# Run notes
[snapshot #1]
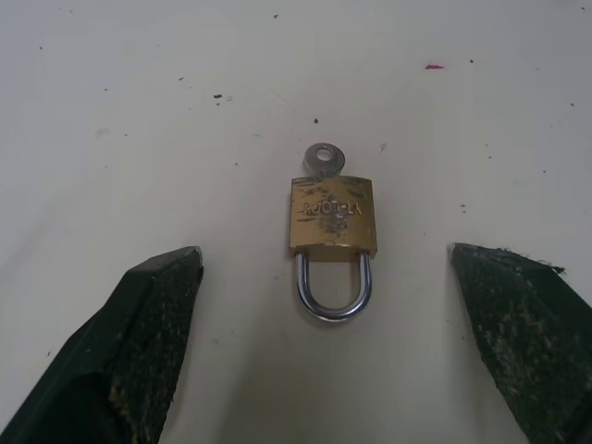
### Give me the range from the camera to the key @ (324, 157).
120 mm

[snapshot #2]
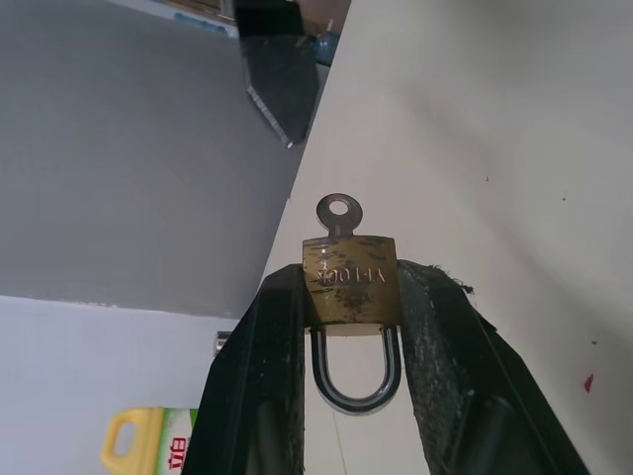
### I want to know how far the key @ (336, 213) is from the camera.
114 mm

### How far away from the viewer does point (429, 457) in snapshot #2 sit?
73 mm

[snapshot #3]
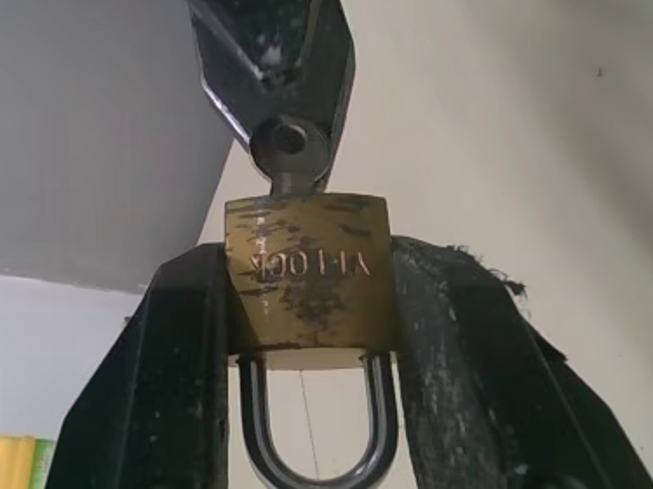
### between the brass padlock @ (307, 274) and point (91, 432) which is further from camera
The brass padlock @ (307, 274)

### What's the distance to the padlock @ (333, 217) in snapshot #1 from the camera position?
99 mm

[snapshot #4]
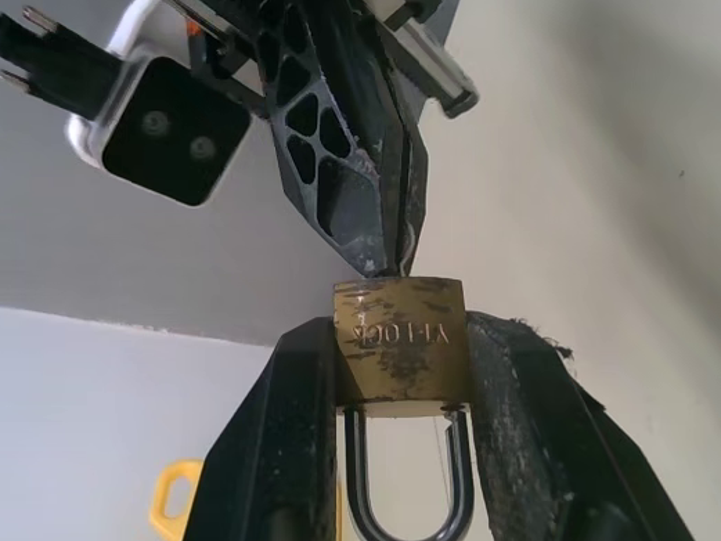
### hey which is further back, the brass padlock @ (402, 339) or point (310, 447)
The brass padlock @ (402, 339)

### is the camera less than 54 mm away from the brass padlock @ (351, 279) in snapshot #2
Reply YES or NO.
NO

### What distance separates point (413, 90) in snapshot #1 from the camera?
138 mm

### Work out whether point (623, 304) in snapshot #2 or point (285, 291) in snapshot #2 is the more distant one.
Point (623, 304) in snapshot #2

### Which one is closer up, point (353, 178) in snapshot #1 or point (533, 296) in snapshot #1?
Point (533, 296) in snapshot #1

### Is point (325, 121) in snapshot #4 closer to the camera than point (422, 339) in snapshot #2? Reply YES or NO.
NO

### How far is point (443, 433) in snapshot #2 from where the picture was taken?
66 mm

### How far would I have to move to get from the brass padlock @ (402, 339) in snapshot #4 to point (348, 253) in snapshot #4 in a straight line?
24 mm

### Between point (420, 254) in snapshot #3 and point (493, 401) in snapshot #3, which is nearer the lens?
Point (493, 401) in snapshot #3

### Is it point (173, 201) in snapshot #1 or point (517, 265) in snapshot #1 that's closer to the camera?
Point (517, 265) in snapshot #1

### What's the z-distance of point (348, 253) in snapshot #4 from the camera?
108 mm

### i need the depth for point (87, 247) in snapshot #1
110 mm

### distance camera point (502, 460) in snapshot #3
65 mm

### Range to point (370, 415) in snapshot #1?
87 mm

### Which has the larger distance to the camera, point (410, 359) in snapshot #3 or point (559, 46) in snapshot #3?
Point (559, 46) in snapshot #3

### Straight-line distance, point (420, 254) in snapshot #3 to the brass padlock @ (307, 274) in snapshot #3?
15 mm

